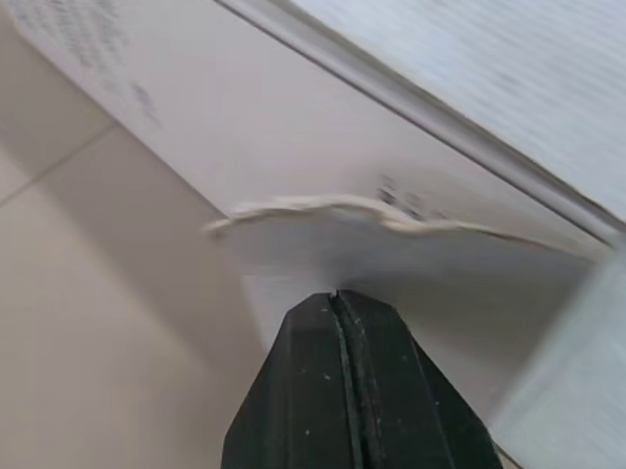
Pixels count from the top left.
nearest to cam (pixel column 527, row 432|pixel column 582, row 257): Pixel column 582, row 257
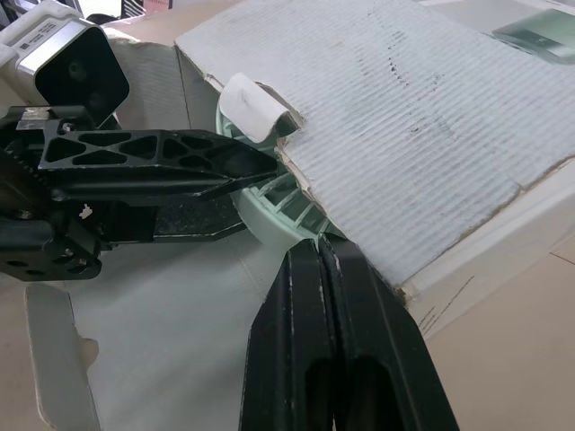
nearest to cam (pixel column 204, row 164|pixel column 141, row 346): Pixel column 204, row 164
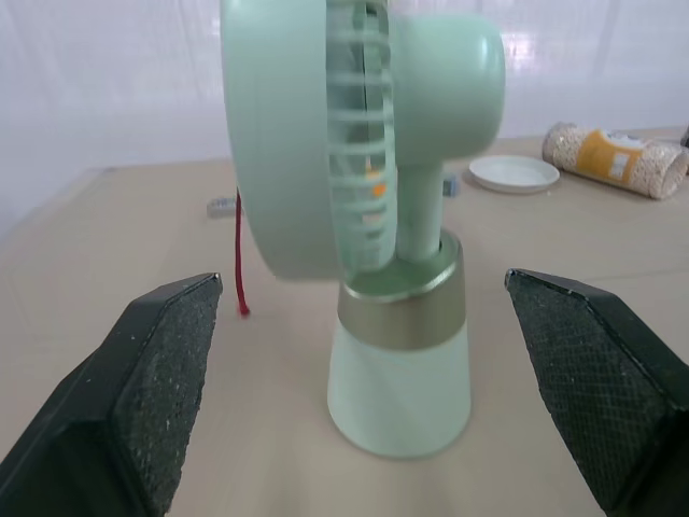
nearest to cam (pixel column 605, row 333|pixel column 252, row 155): Pixel column 605, row 333
